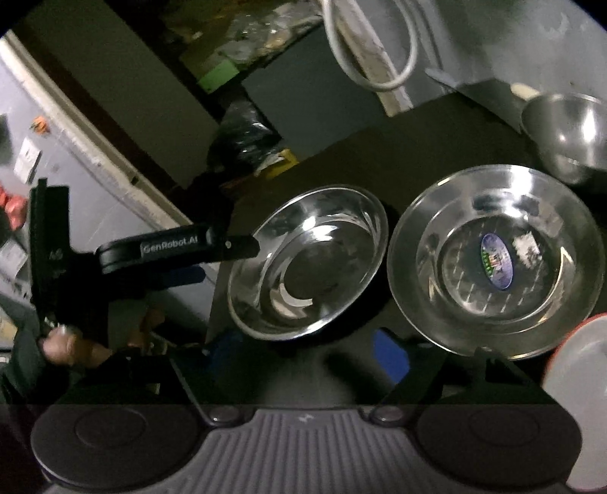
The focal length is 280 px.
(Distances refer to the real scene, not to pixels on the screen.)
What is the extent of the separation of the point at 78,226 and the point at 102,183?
0.794ft

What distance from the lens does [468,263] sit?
174 millimetres

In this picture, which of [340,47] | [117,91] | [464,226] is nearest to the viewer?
[464,226]

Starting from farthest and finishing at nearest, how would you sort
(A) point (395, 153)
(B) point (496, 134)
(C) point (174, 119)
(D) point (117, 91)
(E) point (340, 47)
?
1. (C) point (174, 119)
2. (D) point (117, 91)
3. (E) point (340, 47)
4. (A) point (395, 153)
5. (B) point (496, 134)

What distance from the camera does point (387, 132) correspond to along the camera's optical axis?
1.098ft

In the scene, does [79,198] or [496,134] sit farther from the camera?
[79,198]

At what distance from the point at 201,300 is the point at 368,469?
3.638 feet

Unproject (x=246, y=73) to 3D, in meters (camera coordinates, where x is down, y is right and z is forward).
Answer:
(-1.183, -0.393, 1.462)

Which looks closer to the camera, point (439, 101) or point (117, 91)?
point (439, 101)

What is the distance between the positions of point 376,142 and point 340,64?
0.684 feet

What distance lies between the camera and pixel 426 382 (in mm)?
68

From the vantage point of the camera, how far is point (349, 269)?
233 mm

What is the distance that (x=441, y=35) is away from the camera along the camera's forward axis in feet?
1.141

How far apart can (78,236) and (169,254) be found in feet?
3.209

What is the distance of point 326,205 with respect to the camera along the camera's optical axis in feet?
0.885

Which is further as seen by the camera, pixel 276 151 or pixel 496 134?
pixel 276 151

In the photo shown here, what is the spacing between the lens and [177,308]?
3.550ft

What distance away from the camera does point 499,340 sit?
127 millimetres

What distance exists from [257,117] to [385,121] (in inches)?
53.81

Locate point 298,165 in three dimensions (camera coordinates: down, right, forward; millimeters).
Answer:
(-146, -17, 410)

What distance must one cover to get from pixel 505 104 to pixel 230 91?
1775mm

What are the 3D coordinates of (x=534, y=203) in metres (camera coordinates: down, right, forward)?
(-0.042, 0.159, 0.151)

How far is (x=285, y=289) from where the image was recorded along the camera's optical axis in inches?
10.37
